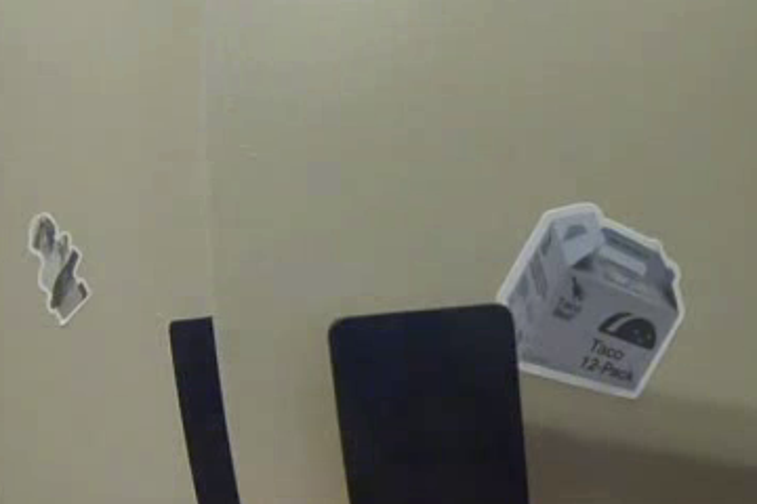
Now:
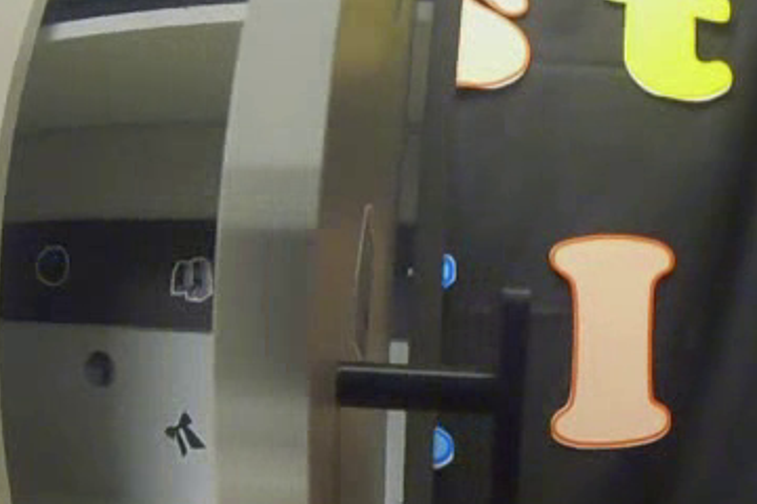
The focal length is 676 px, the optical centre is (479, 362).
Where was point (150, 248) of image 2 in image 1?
hidden
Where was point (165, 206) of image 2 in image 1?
hidden
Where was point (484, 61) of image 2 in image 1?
hidden
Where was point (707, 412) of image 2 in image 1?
out of view
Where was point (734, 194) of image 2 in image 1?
out of view
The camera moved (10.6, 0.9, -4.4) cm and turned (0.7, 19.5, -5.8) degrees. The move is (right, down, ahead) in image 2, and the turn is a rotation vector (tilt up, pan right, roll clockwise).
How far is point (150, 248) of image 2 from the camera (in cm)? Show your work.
In image 1: hidden, so can't triangulate
Depth by eye: about 63.0 cm
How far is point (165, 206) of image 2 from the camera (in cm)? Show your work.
In image 1: hidden, so can't triangulate
Depth by eye: about 62.7 cm
